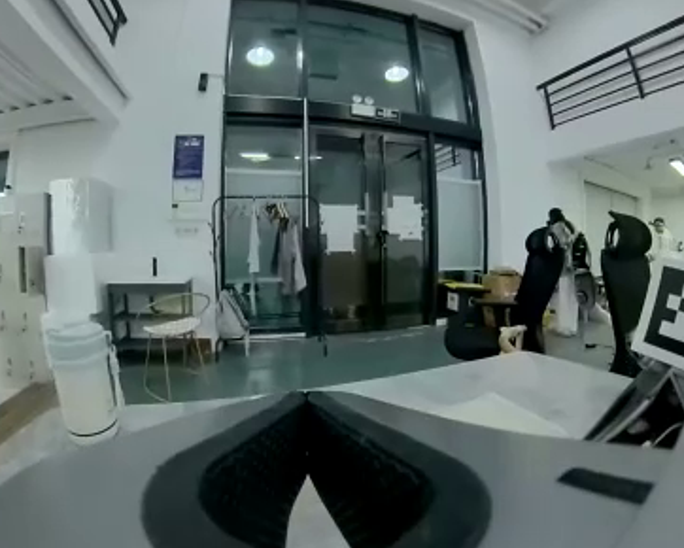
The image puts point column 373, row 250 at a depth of 3.15 m.
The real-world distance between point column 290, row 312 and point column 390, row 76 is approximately 3.06 m.
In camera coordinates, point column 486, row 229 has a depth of 3.52 m.
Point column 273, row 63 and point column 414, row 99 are 1.77 m apart.
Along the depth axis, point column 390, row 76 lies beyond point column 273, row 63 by 0.45 m.
